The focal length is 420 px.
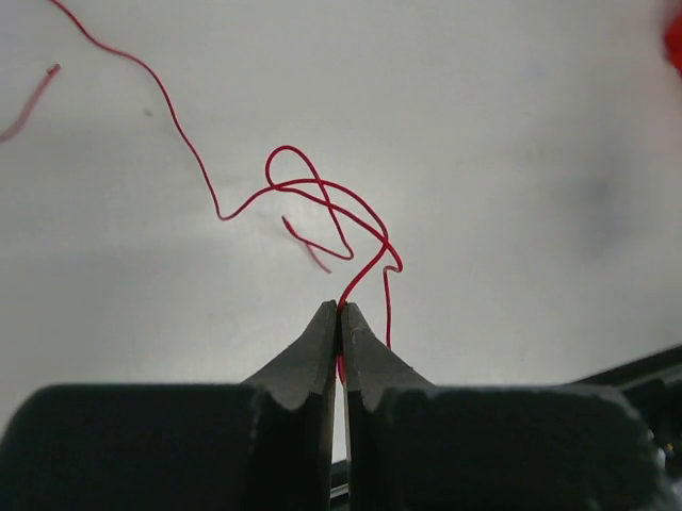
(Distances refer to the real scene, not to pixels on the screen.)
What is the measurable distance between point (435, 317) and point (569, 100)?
23.1 cm

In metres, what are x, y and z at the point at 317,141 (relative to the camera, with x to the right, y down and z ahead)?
(-0.019, -0.084, 0.289)

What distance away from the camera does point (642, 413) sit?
0.478m

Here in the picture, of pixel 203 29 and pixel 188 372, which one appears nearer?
pixel 203 29

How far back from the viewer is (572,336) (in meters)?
0.421

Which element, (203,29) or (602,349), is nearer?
(203,29)

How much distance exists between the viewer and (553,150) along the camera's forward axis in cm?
37.4

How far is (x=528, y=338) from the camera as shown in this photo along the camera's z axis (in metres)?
0.397

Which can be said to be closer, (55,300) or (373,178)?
(55,300)

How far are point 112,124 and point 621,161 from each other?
44.5cm

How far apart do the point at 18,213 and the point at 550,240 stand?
0.406 meters

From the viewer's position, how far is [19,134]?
224mm

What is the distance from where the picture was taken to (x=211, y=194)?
267 mm

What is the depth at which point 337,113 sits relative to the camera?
0.956ft

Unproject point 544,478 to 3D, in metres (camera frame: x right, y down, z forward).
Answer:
(0.014, 0.015, 0.029)

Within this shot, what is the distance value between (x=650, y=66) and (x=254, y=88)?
395 millimetres

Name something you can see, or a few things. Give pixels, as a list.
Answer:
- thin red cable (320, 197)

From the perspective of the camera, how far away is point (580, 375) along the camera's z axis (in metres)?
0.434
